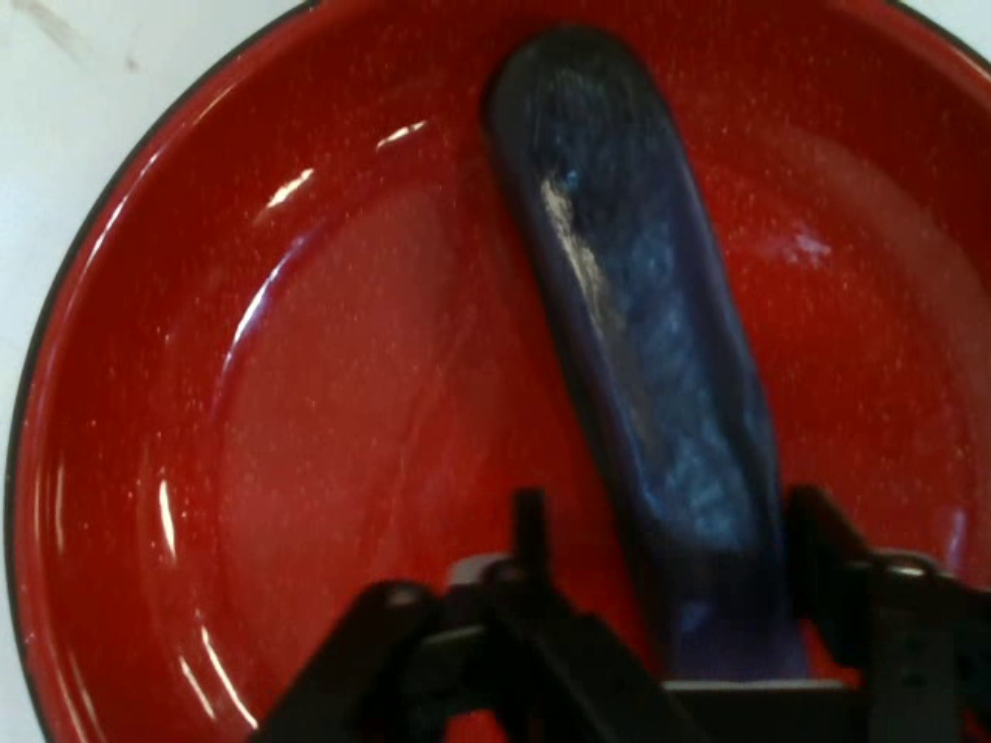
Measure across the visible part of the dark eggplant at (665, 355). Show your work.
Actual size ~ 3.9 cm
Endpoints: (570, 388), (742, 330)
Apparent size = sqrt((742 - 570)**2 + (388 - 330)**2) = 182 px
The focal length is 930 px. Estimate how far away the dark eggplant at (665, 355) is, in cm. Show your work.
Distance = focal length * actual size / apparent size = 930 * 3.9 / 182 = 19.9 cm
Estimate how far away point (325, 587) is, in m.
0.224
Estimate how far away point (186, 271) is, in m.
0.232
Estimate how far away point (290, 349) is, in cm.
23.6
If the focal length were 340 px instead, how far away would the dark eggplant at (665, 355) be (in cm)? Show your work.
Distance = focal length * actual size / apparent size = 340 * 3.9 / 182 = 7.3 cm
